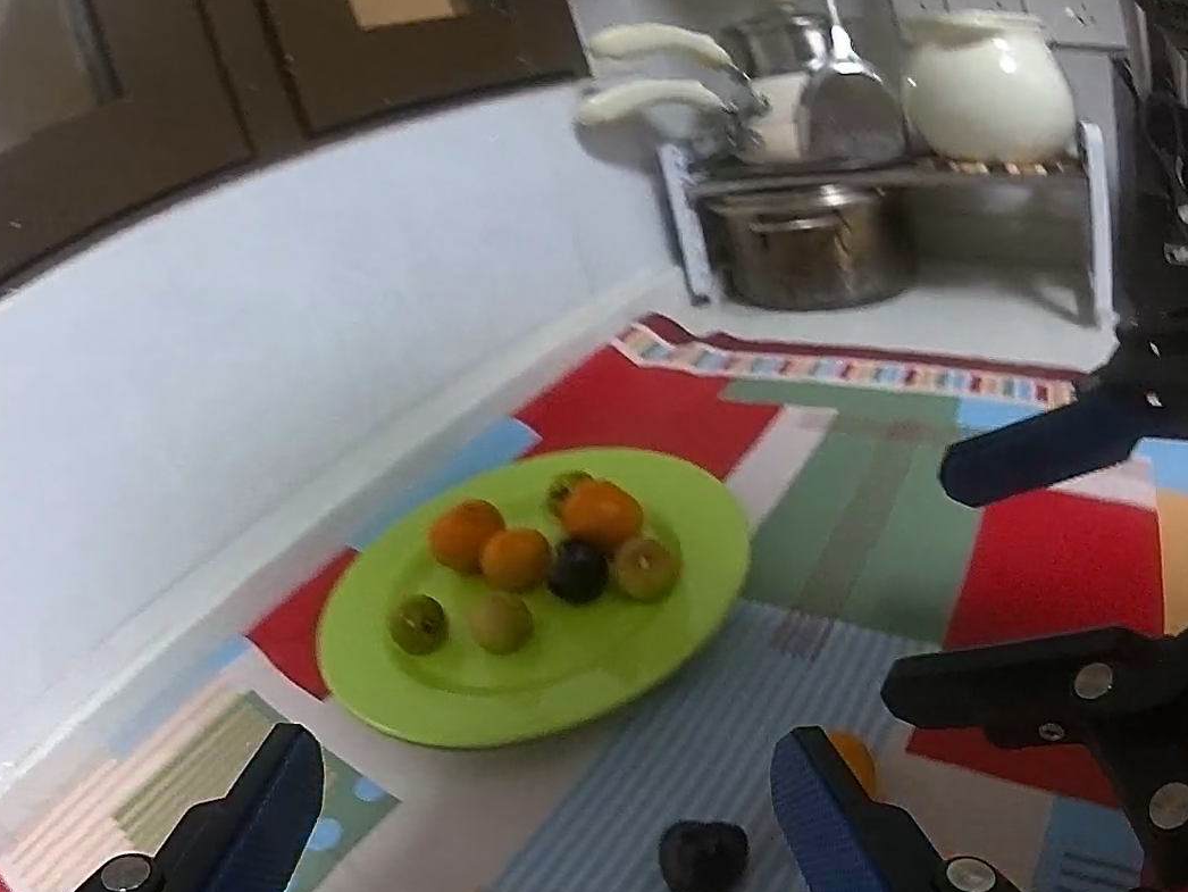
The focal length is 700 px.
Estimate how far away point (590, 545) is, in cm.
32.7
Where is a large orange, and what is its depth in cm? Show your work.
Pixel: (461, 530)
Edges: (446, 565), (482, 500)
Size in the image = √((482 - 446)² + (565 - 500)²) = 74 px
Real size ≈ 3.9 cm
Distance = focal length · real size / size in the image = 700 · 3.9 / 74 = 36.9 cm
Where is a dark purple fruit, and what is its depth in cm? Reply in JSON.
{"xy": [582, 565], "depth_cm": 32.1}
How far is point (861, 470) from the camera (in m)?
0.36
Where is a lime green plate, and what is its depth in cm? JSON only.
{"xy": [594, 658], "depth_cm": 29.7}
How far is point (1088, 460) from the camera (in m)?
0.13
